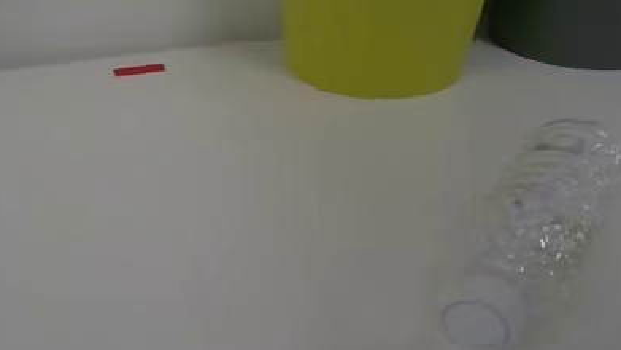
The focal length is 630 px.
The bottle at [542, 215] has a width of 2.1 inches.
